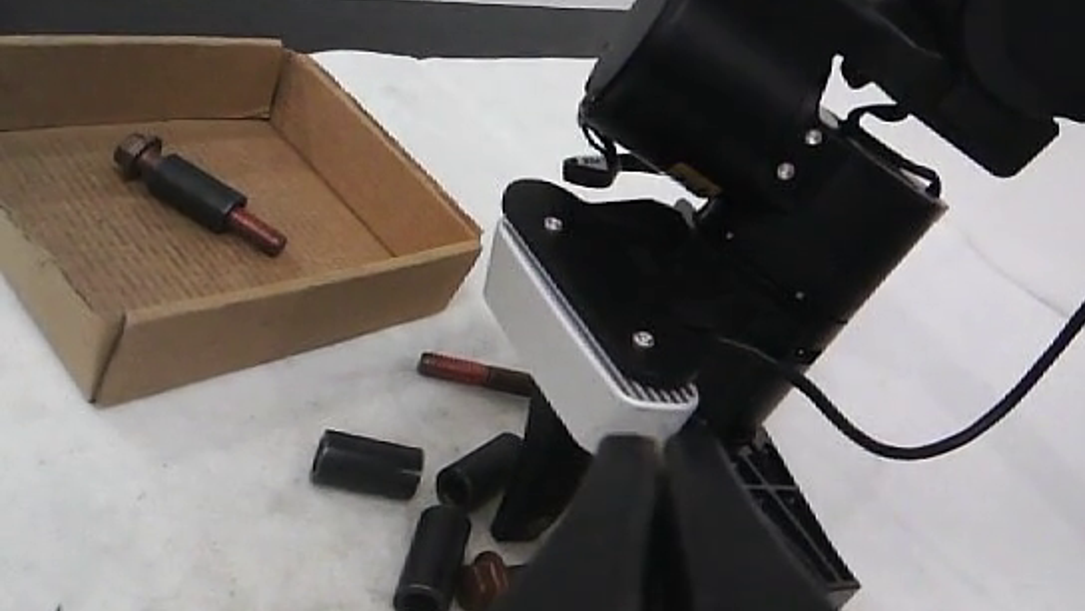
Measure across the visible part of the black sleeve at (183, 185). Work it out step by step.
Actual span ≈ 3.4 cm
Endpoints: (155, 168), (228, 213)
Apparent span = √((228 - 155)² + (213 - 168)²) = 86 px
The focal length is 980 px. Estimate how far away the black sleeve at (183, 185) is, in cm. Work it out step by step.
Depth = focal length · actual span / apparent span = 980 · 3.4 / 86 = 38.7 cm
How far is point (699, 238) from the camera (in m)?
0.29
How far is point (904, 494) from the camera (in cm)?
49.0
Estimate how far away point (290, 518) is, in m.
0.32
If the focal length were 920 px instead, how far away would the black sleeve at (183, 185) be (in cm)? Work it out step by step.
Depth = focal length · actual span / apparent span = 920 · 3.4 / 86 = 36.4 cm
